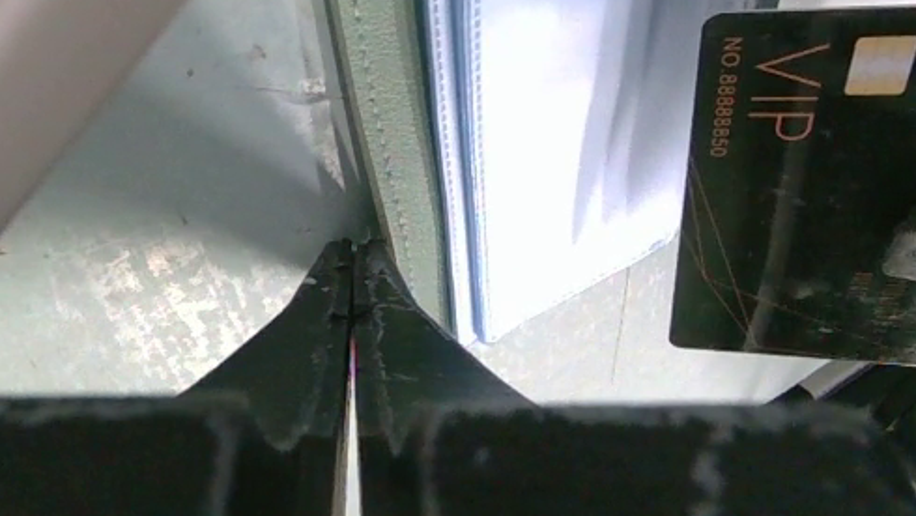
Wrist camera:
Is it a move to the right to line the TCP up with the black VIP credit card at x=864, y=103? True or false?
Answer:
True
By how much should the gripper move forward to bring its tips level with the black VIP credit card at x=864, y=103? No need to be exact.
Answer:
Approximately 0.01 meters
